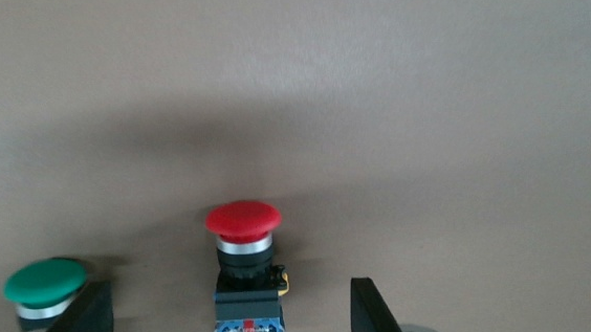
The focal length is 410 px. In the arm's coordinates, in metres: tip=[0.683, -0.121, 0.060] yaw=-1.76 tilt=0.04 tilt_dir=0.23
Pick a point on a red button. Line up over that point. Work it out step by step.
Red button: pixel (243, 284)
Spot straight below the gripper: (237, 250)
Offset right in the picture ≈ 0.003 m
Offset up in the picture ≈ -0.020 m
Picture right, in the arm's axes = (cos(yaw), sin(yaw)) = (cos(-1.76), sin(-1.76)) = (-0.188, -0.982)
Picture up, in the arm's axes = (-sin(yaw), cos(yaw)) = (0.982, -0.188)
Move = offset right · picture right + offset up · picture up = 0.003 · (-0.188, -0.982) + (-0.020) · (0.982, -0.188) = (-0.020, 0.001) m
Target = tip + move = (0.683, -0.121) + (-0.020, 0.001) = (0.663, -0.120) m
Length of the move = √((-0.020)² + 0.001²) = 0.02002 m
Lined up before moving (within 0.02 m)? 0.02002 ≥ 0.02, so no
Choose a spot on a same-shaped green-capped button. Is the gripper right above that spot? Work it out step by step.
Same-shaped green-capped button: pixel (44, 290)
Spot straight below the gripper: (237, 250)
Offset right in the picture ≈ -0.100 m
Offset up in the picture ≈ -0.020 m
Picture right, in the arm's axes = (cos(yaw), sin(yaw)) = (cos(-1.76), sin(-1.76)) = (-0.188, -0.982)
Picture up, in the arm's axes = (-sin(yaw), cos(yaw)) = (0.982, -0.188)
Move = offset right · picture right + offset up · picture up = -0.100 · (-0.188, -0.982) + (-0.020) · (0.982, -0.188) = (-0.001, 0.102) m
Target = tip + move = (0.683, -0.121) + (-0.001, 0.102) = (0.682, -0.019) m
Length of the move = √((-0.001)² + 0.102²) = 0.102 m
Lined up (within 0.02 m)? 0.102 ≥ 0.02, so no
